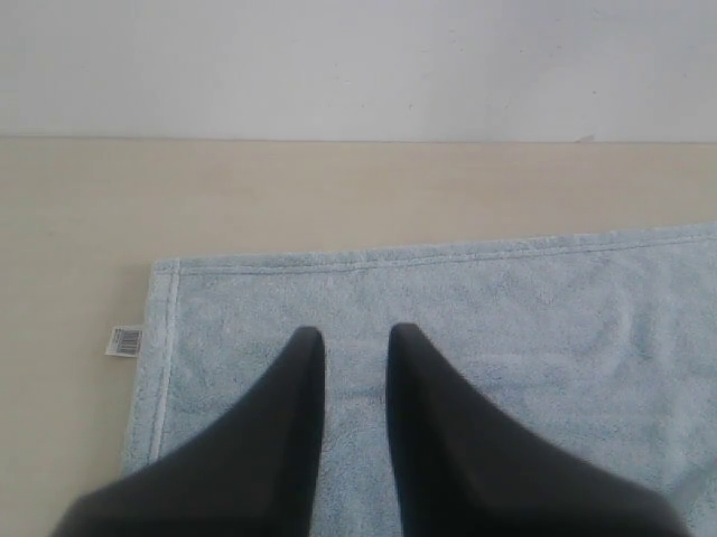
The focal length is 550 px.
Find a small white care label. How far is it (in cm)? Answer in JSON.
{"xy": [124, 339], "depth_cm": 40.4}
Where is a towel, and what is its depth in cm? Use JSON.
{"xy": [504, 303], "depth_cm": 44.5}
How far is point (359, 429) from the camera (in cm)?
35.8
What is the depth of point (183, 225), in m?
0.497
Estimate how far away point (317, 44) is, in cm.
52.8
